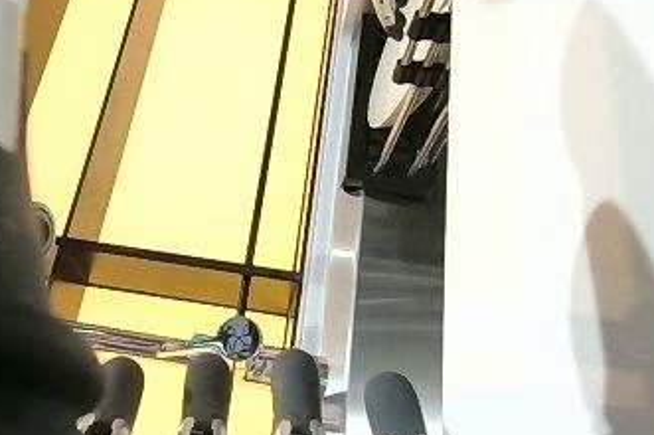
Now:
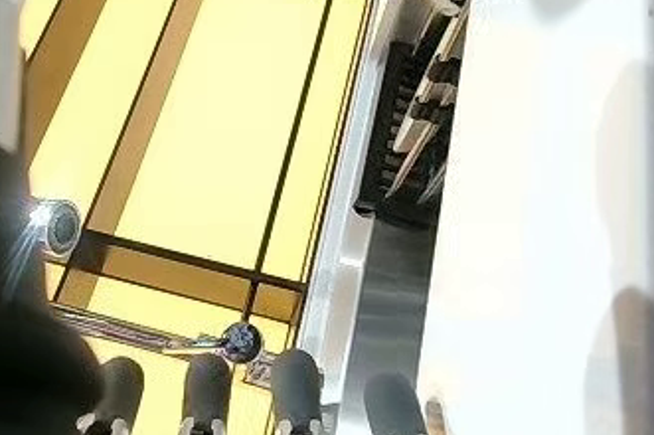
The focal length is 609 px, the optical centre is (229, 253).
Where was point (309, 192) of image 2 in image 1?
[294, 179]
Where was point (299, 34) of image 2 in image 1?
[267, 21]
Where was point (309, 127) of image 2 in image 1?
[287, 112]
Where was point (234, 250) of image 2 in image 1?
[222, 245]
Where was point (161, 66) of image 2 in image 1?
[129, 64]
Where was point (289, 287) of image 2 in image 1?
[283, 278]
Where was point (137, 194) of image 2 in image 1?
[118, 195]
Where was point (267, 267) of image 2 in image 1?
[258, 260]
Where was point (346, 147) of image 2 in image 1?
[328, 127]
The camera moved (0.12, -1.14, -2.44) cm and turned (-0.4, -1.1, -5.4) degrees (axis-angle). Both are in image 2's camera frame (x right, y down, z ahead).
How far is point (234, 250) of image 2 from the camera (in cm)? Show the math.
Same point in image 1: (222, 245)
Lens distortion: small
Corrected for the turn = (222, 245) rotated by (0.4, 1.1, 5.4) degrees = (235, 241)
Disparity in y = 241 - 250 = -9 px, too small to triangulate
Estimated depth ≈ 77.4 cm
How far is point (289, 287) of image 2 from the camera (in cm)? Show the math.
Same point in image 1: (283, 278)
Lens distortion: small
Corrected for the turn = (283, 278) rotated by (0.4, 1.1, 5.4) degrees = (292, 279)
Disparity in y = 279 - 287 = -8 px, too small to triangulate
Estimated depth ≈ 70.2 cm
